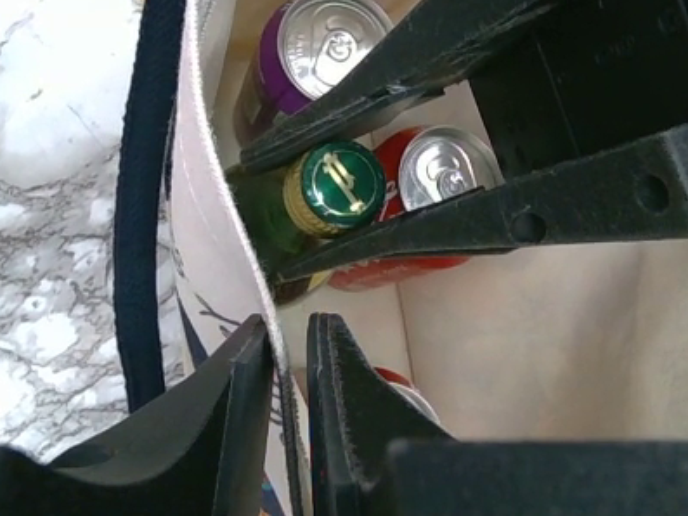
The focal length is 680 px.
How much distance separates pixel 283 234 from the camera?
7.89 inches

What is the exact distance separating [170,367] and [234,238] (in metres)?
0.243

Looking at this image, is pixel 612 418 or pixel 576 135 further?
pixel 612 418

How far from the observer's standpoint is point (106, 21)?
0.374 m

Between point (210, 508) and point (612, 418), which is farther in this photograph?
point (612, 418)

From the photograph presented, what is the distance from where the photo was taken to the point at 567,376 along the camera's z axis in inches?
12.62

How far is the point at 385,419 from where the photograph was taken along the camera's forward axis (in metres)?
0.087

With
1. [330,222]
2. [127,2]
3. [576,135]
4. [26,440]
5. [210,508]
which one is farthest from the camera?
[127,2]

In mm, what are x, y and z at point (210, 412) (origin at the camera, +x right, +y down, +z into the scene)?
(-17, 20, 88)

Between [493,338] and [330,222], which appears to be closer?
[330,222]

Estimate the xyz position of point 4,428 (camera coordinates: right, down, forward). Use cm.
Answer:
(-16.8, 8.4, 33.1)

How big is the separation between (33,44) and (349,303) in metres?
0.225

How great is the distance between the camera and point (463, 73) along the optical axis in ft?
0.590

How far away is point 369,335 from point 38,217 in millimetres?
191

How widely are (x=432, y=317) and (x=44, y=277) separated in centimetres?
21.0

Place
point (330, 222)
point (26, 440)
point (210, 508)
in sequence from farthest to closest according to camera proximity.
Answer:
point (26, 440), point (330, 222), point (210, 508)

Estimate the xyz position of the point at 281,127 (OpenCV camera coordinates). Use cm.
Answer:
(-1.8, -3.7, 19.2)

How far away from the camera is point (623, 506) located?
0.032m

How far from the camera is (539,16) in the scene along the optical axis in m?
0.152

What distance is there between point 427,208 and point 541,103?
38 millimetres

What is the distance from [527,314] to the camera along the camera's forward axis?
0.339 metres

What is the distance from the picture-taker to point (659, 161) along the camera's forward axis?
0.429 feet

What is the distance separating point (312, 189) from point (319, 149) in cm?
1.1
